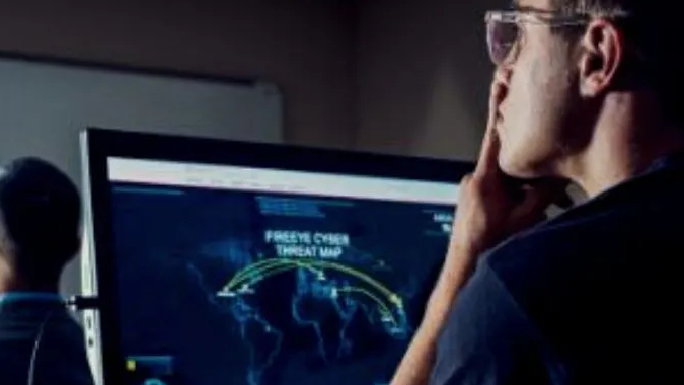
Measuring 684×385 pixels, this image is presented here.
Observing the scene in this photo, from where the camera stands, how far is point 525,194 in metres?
1.39

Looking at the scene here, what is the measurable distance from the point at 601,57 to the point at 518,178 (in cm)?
20

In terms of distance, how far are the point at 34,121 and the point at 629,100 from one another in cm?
455

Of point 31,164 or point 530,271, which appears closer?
point 530,271

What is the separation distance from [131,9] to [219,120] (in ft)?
1.75

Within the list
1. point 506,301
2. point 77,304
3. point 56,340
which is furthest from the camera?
point 56,340

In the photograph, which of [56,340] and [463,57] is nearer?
[56,340]

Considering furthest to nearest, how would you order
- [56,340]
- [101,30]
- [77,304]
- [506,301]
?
[101,30] > [56,340] > [77,304] > [506,301]

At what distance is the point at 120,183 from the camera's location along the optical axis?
1609 mm

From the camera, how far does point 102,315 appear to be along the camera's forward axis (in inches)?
61.0

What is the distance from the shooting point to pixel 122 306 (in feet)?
5.14

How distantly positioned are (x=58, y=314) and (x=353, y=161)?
2.30 feet

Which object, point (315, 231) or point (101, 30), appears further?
point (101, 30)

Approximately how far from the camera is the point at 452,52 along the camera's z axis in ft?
19.0

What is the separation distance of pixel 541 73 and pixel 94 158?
543 millimetres

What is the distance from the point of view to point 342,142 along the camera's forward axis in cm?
626

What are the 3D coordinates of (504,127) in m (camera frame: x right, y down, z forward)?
(0.14, -0.06, 1.34)

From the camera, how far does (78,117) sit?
5655 mm

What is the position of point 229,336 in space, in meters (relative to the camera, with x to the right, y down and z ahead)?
(-0.12, 0.15, 1.62)

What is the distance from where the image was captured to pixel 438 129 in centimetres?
584

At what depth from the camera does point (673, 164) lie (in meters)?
1.15

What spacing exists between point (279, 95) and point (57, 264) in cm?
380

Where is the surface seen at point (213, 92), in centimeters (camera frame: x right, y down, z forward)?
(-49, -38, 592)
